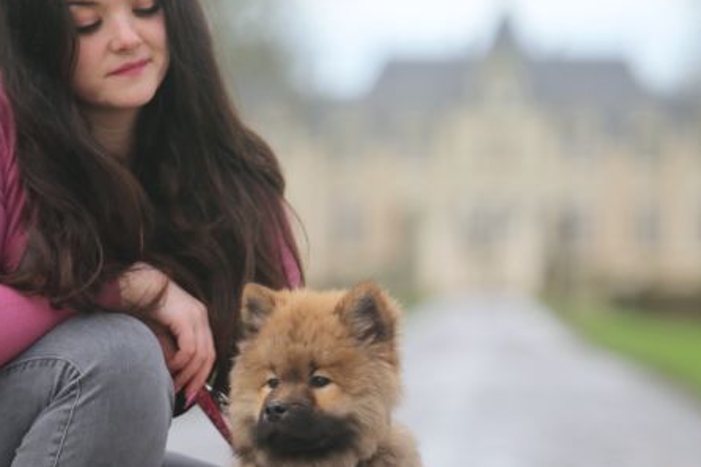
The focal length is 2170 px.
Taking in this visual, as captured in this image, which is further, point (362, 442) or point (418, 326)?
point (418, 326)

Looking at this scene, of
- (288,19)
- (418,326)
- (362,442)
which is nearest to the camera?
(362,442)

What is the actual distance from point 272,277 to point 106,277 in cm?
50

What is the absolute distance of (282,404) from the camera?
4.79 metres

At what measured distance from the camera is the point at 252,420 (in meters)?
4.93

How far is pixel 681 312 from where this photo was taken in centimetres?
7571

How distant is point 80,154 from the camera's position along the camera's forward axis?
5.26 metres

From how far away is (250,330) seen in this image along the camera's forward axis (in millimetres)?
5038

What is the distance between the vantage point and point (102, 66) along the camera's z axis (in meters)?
5.37

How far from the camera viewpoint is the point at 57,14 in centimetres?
530

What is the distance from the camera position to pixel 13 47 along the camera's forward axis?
5293 mm

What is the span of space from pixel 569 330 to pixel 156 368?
54121mm

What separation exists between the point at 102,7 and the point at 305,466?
4.24 feet

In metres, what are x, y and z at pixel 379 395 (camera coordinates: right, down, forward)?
(0.07, 0.37, 4.92)

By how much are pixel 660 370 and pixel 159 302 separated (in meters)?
32.1

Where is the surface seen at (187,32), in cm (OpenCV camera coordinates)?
(-41, -51, 551)

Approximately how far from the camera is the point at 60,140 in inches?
207

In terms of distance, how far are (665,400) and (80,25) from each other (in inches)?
947

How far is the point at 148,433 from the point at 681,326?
6244 centimetres

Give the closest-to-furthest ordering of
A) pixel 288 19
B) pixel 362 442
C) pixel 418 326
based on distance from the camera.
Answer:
pixel 362 442 → pixel 288 19 → pixel 418 326

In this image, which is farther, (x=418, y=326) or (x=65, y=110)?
(x=418, y=326)

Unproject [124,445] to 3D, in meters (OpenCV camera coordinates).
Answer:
(-0.53, 0.50, 5.09)

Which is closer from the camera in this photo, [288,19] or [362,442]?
[362,442]
